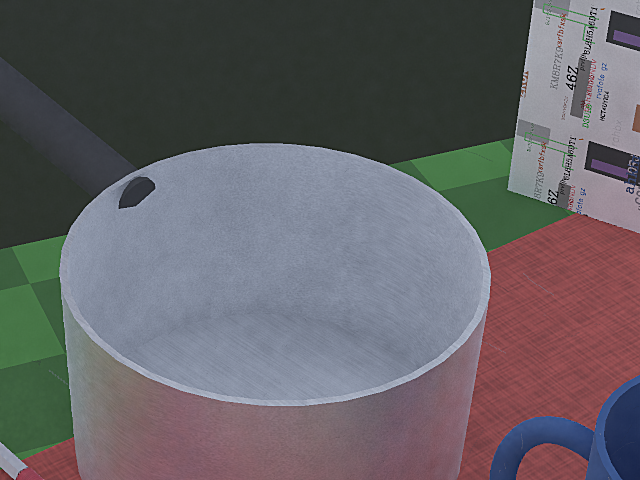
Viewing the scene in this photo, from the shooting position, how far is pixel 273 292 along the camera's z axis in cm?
78.0

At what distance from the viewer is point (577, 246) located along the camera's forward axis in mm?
848

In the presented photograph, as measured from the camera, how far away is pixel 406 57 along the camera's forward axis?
51.09 inches

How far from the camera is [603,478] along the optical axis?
568 mm

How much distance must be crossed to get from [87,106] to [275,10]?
0.152 meters

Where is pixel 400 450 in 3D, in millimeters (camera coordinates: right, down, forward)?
(30, 79, 637)

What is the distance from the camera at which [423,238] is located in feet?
2.382

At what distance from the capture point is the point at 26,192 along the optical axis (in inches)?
48.04

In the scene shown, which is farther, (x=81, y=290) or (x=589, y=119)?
(x=589, y=119)

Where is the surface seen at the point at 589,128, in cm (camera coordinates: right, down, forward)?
(13.4, -5.5, 84.0)

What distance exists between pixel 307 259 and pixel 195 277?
0.168 feet

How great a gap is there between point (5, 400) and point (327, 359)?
14.4 cm

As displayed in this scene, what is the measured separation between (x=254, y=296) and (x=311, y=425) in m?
0.179

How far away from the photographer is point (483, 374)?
2.512 ft

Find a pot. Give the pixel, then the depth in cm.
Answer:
(260,310), 78.5 cm

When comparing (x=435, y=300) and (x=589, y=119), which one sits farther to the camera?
(x=589, y=119)

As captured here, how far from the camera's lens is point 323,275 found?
0.770m

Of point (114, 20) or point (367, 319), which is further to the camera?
point (114, 20)
